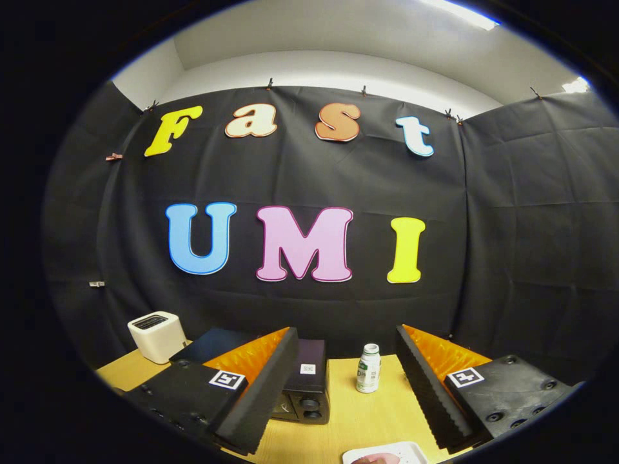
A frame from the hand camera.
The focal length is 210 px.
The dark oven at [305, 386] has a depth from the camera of 0.281 m.
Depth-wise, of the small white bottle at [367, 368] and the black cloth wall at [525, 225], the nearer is the small white bottle.
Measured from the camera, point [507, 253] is 0.601 m away.
